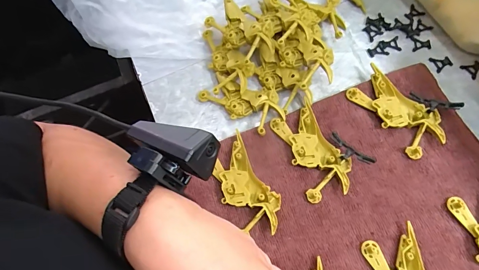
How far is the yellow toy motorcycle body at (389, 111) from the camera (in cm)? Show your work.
Edges: (371, 66), (445, 138)
Real span: about 11.0 cm
Apparent span = sqrt((445 - 371)^2 + (138 - 66)^2) = 103 px
Focal length: about 320 px
Distance from the camera = focal length * real span / apparent span = 320 * 11.0 / 103 = 34.2 cm
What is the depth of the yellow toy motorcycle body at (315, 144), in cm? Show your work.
Edges: (301, 108), (345, 194)
Real span: about 10.0 cm
Apparent span = sqrt((345 - 301)^2 + (194 - 108)^2) = 97 px
Distance from the camera = focal length * real span / apparent span = 320 * 10.0 / 97 = 33.0 cm
